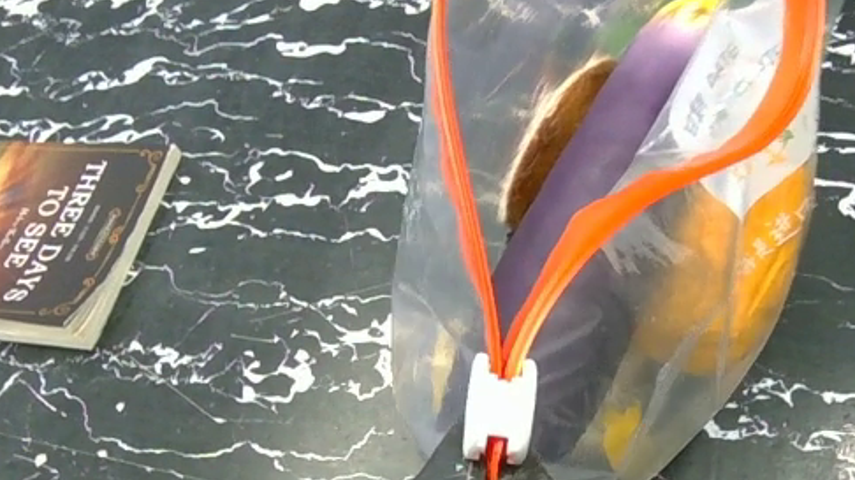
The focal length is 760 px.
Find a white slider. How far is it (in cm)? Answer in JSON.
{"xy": [500, 412], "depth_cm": 11.4}
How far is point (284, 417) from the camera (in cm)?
38.9
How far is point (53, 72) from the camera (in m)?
0.551
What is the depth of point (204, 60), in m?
0.529
